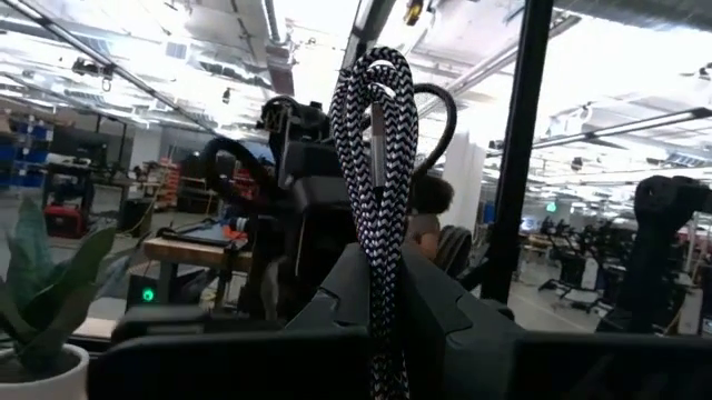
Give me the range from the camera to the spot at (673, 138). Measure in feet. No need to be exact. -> 15 ft.
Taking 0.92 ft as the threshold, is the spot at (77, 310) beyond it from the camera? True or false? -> True.
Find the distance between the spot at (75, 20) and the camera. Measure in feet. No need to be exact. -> 14 ft.
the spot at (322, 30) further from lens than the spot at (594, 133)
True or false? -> False.
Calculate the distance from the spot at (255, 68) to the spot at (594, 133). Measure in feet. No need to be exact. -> 15 ft.
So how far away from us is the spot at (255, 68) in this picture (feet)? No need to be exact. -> 17 ft.
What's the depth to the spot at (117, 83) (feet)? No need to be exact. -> 17 ft.
